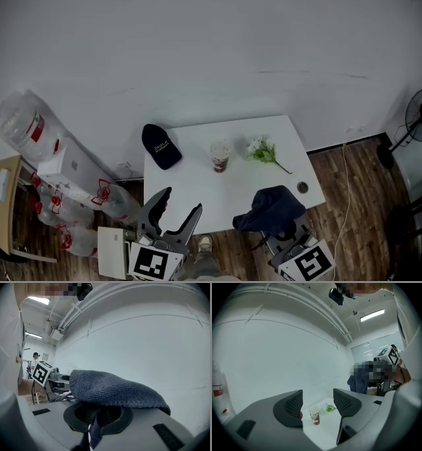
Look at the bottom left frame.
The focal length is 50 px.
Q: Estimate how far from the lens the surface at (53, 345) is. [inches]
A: 139.1 in.
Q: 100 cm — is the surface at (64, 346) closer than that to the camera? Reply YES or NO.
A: NO
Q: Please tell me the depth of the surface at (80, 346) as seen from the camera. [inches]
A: Close to 54.9 in.
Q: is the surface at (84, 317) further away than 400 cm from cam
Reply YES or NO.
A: NO
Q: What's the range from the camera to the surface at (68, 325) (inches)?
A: About 83.3 in.
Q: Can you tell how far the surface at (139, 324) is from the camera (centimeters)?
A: Around 65.6 cm.
